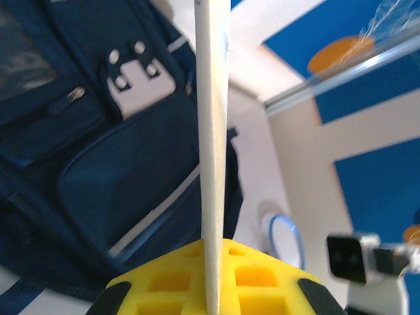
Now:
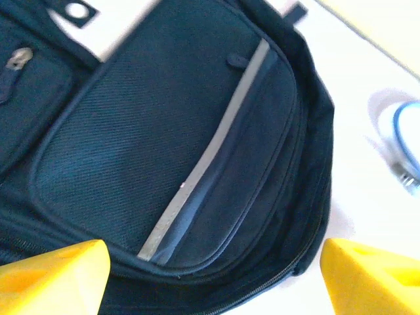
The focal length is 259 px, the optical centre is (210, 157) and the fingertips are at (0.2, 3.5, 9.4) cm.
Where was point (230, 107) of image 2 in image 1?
[188, 178]
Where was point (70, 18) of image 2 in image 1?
[115, 84]
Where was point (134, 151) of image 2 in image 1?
[126, 182]
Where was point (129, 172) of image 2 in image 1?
[119, 194]
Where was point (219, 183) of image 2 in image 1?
[170, 221]
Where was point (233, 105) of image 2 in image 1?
[189, 178]
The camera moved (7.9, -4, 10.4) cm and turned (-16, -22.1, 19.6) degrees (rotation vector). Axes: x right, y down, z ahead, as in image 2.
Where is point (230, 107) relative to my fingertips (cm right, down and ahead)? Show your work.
Match in image 1: (188, 178)
Lens distortion: small
Without the rotation = (188, 178) rotated by (16, 22.1, -19.6) degrees = (285, 93)
Shift in x = 285 - 230 = 55 px
Pixels from centre = 285 - 210 = 75 px
Depth = (focal length × move right - pixels from centre × move ahead) / shift = (259 × 7.9 - 75 × 10.4) / 55 = (2046.1 - 780) / 55 = 1266.1 / 55 = 23.0 cm
Right of the camera = (x - centre x) × depth / focal length = (230 - 210) × 23.0 / 259 = 1.8 cm
Down from the camera = (y - centre y) × depth / focal length = (107 - 157) × 23.0 / 259 = -4.4 cm
From the fingertips = (right, down, depth) - fingertips = (1.8, -4.4, 23.0) - (0.2, 3.5, 9.4) = (1.6, -7.9, 13.6) cm
Would closing now pinch that exact spot? no
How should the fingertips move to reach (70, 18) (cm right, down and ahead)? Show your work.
Match in image 1: (115, 84)
Lens distortion: small
Without the rotation = (115, 84) rotated by (16, 22.1, -19.6) degrees = (182, 30)
Shift in x = 182 - 70 = 112 px
Pixels from centre = 182 - 210 = -28 px
Depth = (focal length × move right - pixels from centre × move ahead) / shift = (259 × 7.9 - (-28) × 10.4) / 112 = (2046.1 - (-291.2)) / 112 = 2337.3 / 112 = 20.9 cm
Right of the camera ≈ -11.4 cm
Down from the camera ≈ -11.4 cm
From the fingertips = (right, down, depth) - fingertips = (-11.4, -11.4, 20.9) - (0.2, 3.5, 9.4) = (-11.6, -14.9, 11.5) cm
Would closing now pinch that exact spot? no
